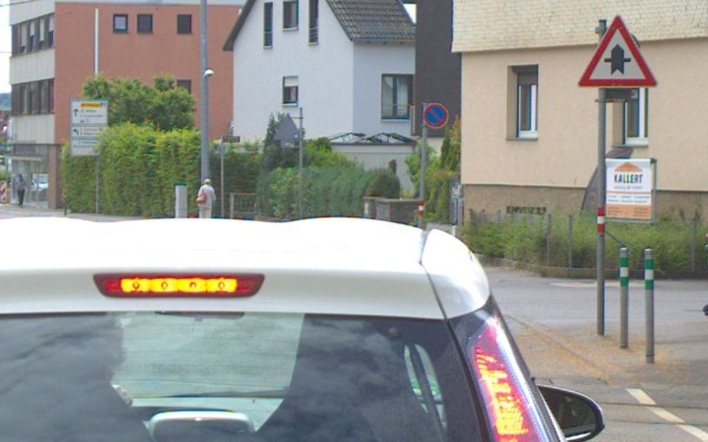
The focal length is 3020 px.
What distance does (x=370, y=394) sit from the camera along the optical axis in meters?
5.14

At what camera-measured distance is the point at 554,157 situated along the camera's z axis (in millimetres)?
56196

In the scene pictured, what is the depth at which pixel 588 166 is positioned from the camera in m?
55.0

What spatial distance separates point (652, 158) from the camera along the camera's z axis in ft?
166

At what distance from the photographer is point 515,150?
57.5 meters

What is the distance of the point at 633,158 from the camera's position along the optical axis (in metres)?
51.0

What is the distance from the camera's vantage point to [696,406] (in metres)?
23.3
